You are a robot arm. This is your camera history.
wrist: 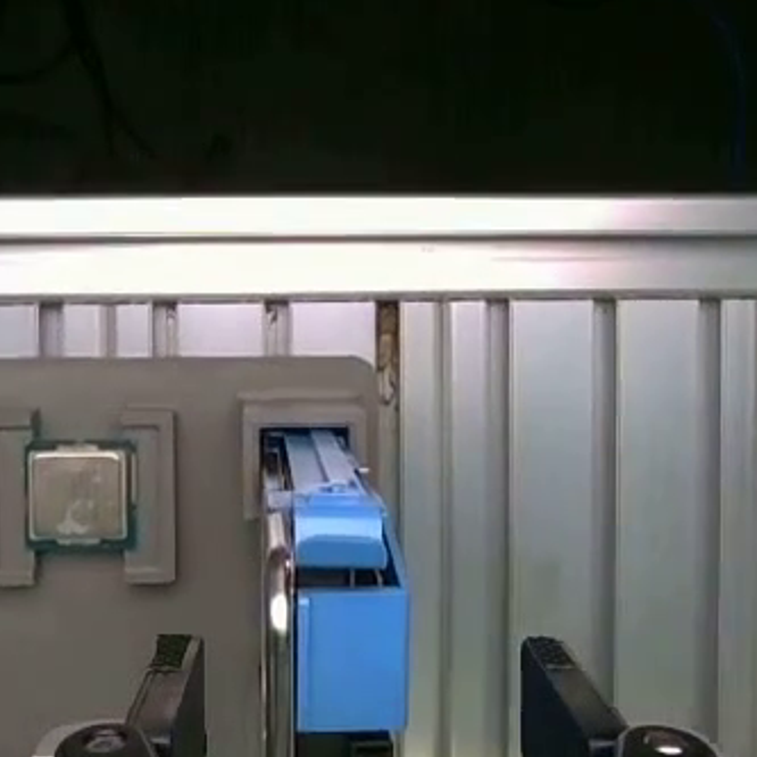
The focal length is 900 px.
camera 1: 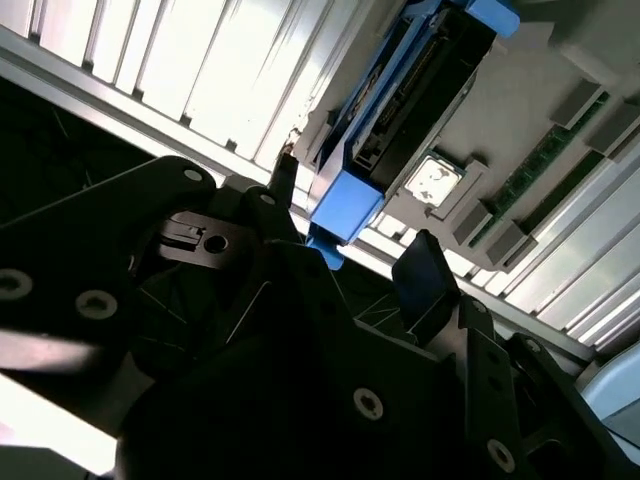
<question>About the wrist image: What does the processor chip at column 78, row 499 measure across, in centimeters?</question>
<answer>3.5 cm</answer>
